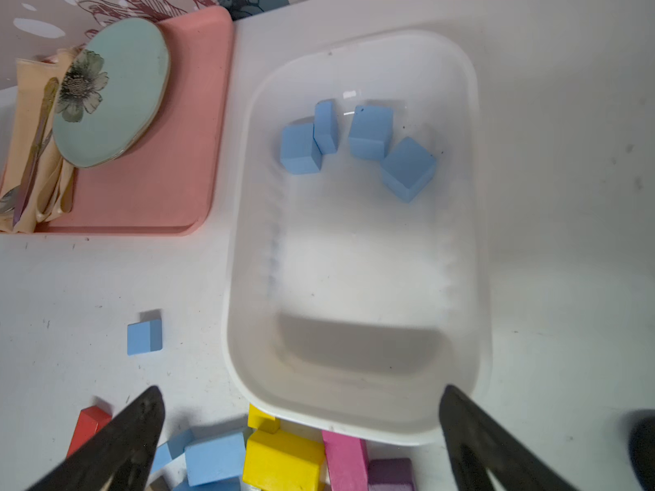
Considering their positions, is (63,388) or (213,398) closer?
(213,398)

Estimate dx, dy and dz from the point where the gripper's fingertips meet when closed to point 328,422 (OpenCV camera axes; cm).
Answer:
(0.8, 4.8, 7.0)

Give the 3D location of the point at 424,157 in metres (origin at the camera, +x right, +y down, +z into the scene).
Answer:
(0.072, -0.062, 0.215)

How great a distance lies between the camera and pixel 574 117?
22.4 cm

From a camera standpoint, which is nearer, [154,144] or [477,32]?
[477,32]

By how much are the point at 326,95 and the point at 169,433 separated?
1.071ft

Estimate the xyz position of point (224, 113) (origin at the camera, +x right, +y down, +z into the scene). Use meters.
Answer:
(-0.119, -0.141, 0.305)

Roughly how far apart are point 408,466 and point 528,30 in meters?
0.33

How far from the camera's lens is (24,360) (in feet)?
1.02

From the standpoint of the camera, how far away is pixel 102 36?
1.147ft

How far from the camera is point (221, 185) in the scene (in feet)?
0.94

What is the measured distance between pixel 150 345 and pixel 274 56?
31.5cm

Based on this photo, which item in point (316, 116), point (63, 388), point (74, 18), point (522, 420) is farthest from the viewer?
point (74, 18)

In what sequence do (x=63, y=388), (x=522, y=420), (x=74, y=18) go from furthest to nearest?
(x=74, y=18) → (x=63, y=388) → (x=522, y=420)

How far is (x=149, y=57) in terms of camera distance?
33.2cm

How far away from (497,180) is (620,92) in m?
0.10

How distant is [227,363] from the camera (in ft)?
0.60

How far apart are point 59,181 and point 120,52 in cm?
18.5

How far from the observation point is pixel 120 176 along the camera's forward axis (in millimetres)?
323

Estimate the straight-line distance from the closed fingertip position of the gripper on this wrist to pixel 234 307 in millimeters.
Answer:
117

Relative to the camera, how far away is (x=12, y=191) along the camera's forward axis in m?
0.35

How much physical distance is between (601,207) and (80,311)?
50.6 centimetres

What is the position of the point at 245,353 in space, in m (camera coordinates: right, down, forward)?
(-0.061, 0.074, 0.198)

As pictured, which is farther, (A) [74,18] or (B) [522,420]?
(A) [74,18]

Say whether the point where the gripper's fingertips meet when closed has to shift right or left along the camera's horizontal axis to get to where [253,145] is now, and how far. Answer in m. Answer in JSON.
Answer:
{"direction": "left", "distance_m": 0.051}

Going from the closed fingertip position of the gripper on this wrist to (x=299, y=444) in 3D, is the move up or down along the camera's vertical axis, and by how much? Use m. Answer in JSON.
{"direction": "down", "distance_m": 0.094}

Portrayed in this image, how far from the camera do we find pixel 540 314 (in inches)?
8.13
